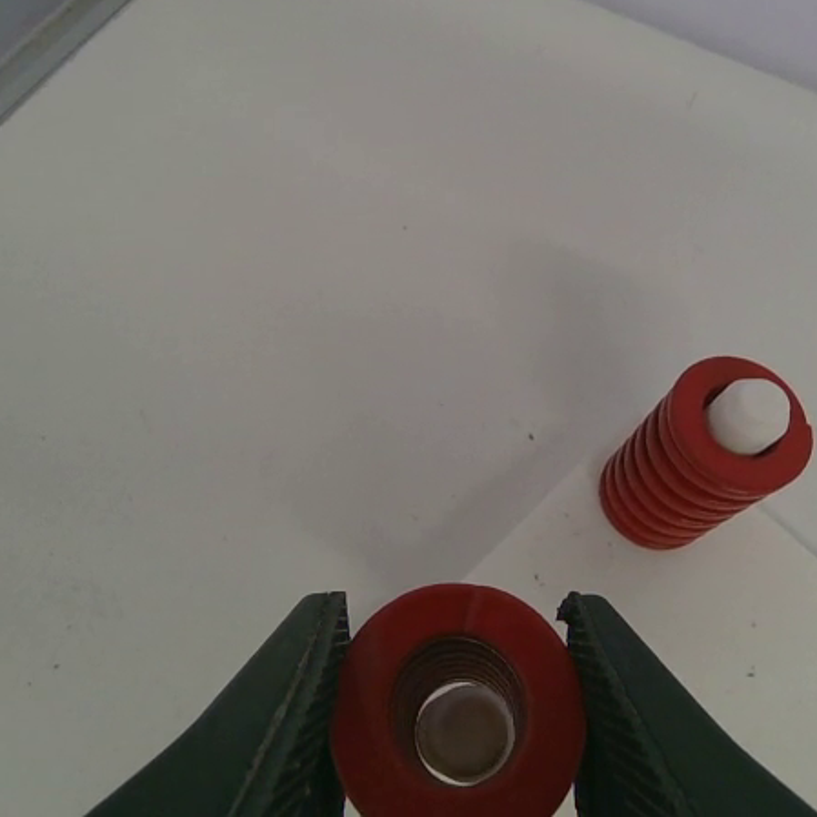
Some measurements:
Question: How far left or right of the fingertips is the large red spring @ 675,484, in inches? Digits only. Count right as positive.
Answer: +1.8

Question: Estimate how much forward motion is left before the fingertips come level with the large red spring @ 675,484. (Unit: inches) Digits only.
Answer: 2.2

